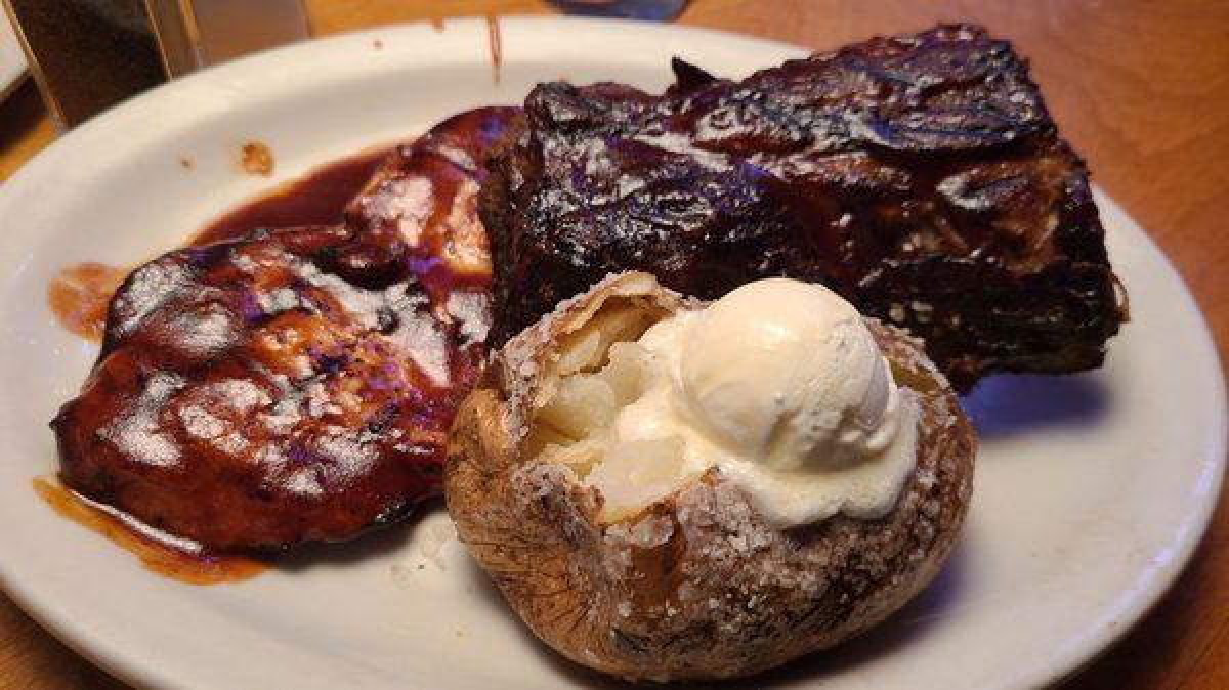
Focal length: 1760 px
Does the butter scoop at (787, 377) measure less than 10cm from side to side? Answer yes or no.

Yes.

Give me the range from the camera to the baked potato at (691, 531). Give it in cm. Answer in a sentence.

The z-distance from the camera to the baked potato at (691, 531) is 38.1cm.

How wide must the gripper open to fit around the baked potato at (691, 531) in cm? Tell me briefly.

The baked potato at (691, 531) has a width of 11.3cm.

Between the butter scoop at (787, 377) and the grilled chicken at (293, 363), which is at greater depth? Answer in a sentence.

Seen from the camera, of the butter scoop at (787, 377) and the grilled chicken at (293, 363) the further one is the grilled chicken.

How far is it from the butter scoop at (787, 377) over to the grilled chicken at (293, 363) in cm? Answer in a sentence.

The direct distance between the butter scoop at (787, 377) and the grilled chicken at (293, 363) works out to 13.9cm.

